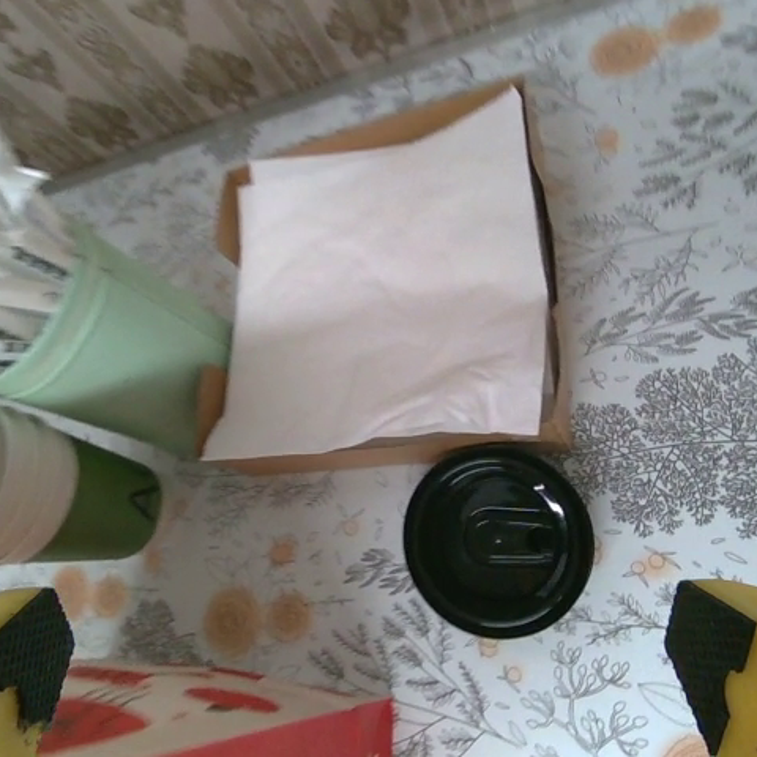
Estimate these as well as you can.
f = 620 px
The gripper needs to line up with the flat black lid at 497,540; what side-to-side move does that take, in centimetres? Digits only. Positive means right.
6.8
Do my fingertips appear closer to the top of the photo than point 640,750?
yes
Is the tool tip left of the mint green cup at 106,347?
no
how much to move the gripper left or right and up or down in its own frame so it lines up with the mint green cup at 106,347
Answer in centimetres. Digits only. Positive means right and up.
-13.6, -5.2
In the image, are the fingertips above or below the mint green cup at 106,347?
below
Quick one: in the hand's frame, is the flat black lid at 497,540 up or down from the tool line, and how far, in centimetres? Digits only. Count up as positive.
-13.2
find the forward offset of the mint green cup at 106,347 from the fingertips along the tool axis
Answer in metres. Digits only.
0.236
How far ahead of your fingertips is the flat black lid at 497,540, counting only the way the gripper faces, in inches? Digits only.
6.9
